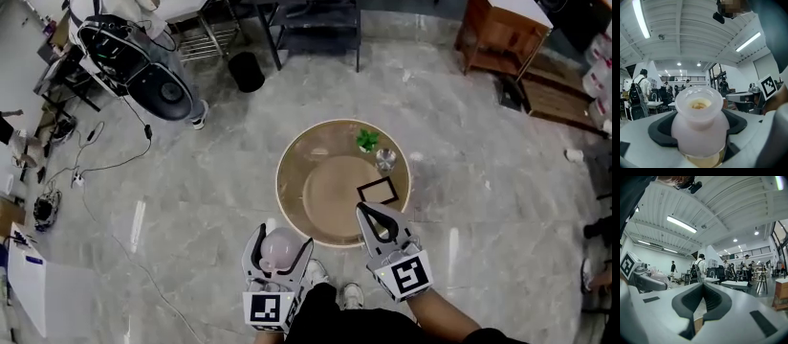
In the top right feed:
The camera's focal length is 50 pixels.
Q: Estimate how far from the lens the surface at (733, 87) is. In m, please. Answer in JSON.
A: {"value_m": 3.51}
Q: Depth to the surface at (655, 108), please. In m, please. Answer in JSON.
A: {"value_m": 0.93}
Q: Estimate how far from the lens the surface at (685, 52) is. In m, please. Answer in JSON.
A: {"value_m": 1.84}
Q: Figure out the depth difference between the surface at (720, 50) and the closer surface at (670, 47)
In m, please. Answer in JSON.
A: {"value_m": 0.53}
